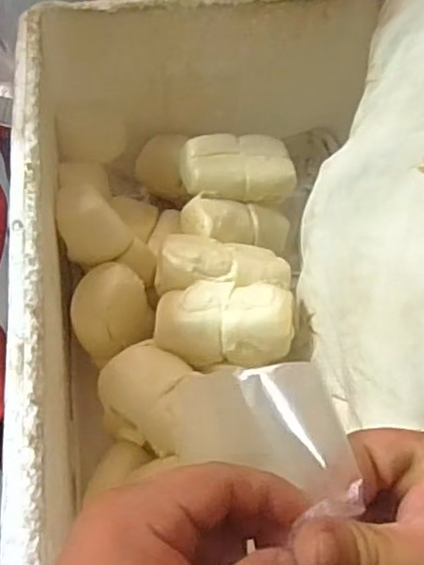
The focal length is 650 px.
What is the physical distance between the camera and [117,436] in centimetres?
49.6

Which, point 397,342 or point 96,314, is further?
point 96,314

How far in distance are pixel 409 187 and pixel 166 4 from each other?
27.7 centimetres

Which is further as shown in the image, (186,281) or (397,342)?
(186,281)

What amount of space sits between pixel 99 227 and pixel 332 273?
194 mm

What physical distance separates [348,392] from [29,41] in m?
0.363

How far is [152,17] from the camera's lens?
0.566 m

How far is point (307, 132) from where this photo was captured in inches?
26.42

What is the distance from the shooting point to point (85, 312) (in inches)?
20.14

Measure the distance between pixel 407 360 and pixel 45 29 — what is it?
40.1cm

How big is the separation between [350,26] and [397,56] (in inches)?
4.86

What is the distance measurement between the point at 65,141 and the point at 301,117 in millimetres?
240

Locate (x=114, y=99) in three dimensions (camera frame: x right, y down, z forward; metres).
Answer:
(-0.094, -0.177, 0.615)

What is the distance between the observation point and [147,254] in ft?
1.818

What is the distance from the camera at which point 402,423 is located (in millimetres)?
414

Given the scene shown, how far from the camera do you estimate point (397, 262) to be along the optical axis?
43.1 centimetres

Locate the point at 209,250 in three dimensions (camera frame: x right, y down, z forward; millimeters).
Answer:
(-3, -27, 541)

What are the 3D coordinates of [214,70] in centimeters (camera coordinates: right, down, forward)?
(0.2, -20.6, 62.2)

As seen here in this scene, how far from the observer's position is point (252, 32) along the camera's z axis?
0.598m

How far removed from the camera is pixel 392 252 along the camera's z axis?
437mm

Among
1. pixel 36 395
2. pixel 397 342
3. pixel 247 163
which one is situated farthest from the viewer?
pixel 247 163

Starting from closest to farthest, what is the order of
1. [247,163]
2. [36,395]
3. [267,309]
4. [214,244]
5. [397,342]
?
[36,395], [397,342], [267,309], [214,244], [247,163]

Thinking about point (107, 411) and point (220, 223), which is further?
point (220, 223)
